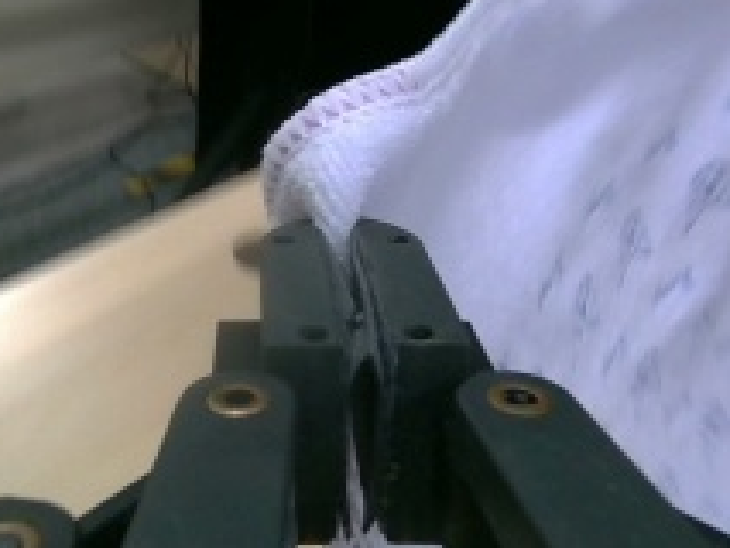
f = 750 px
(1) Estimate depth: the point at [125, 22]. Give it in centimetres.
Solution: 174.7 cm
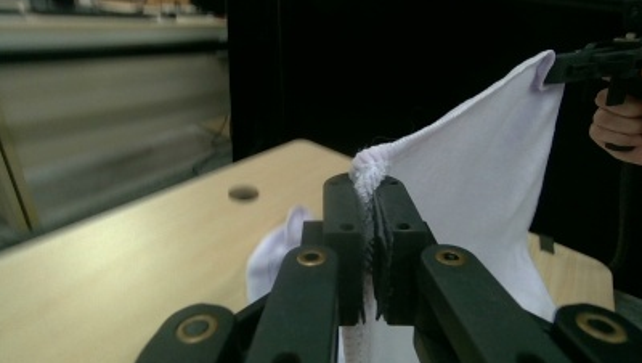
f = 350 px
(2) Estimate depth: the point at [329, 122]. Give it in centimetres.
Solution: 142.3 cm
